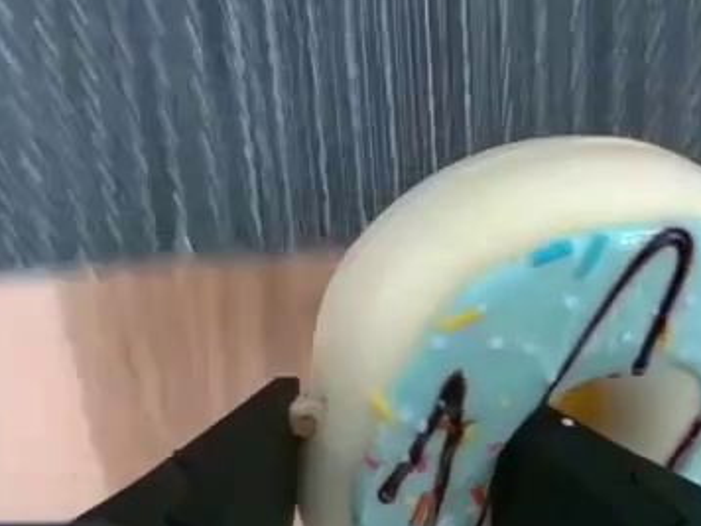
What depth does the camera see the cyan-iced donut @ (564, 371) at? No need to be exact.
3 inches
